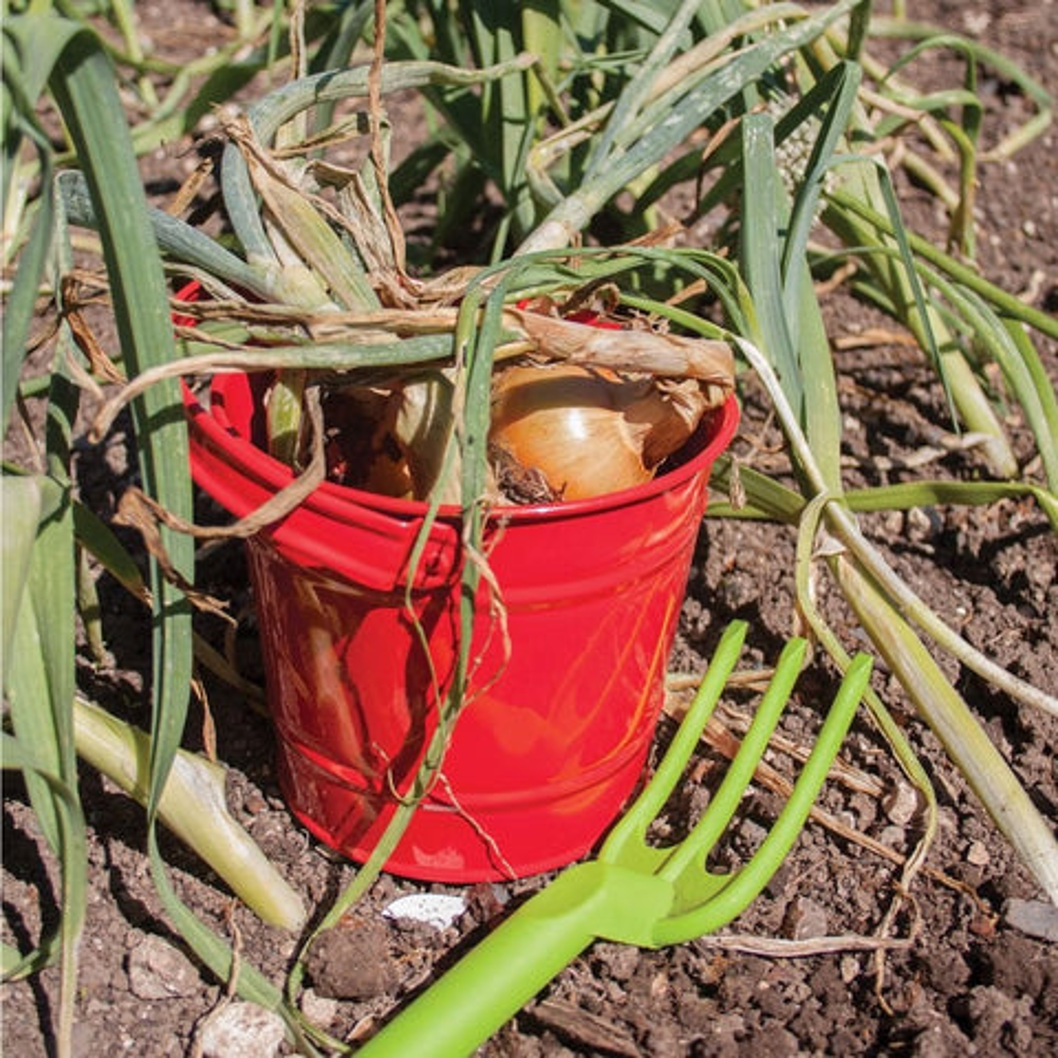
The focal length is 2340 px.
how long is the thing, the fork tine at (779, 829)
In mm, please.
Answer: 109mm
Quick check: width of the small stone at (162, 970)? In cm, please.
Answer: 2.5cm
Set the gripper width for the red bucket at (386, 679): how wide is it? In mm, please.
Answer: 161mm
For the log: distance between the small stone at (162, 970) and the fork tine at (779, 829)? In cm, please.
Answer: 20.3cm
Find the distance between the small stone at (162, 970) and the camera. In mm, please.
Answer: 743mm
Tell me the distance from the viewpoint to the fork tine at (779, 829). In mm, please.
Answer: 757mm
